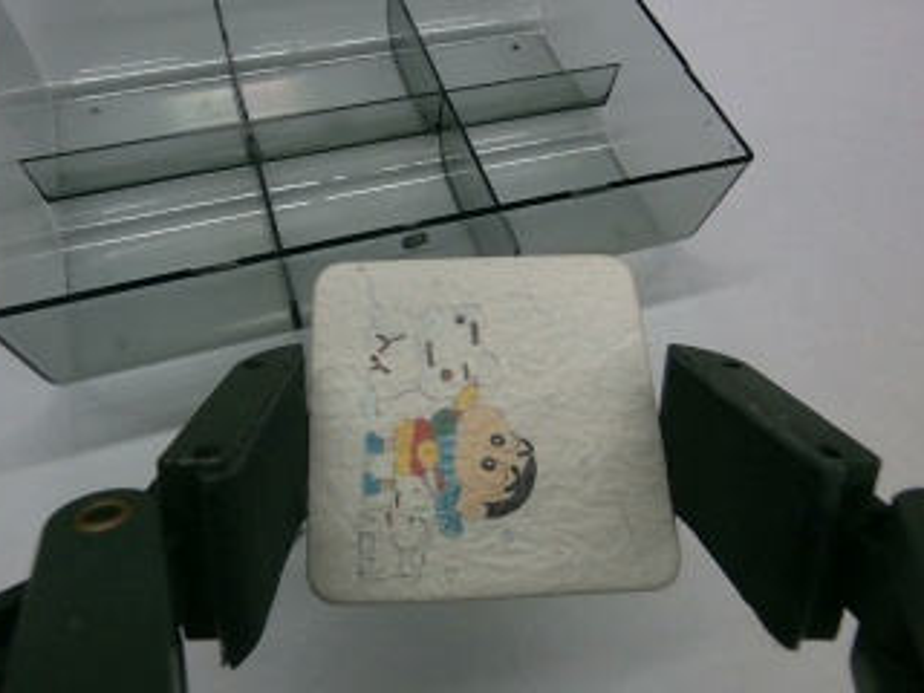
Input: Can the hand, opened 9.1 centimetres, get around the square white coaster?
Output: Yes.
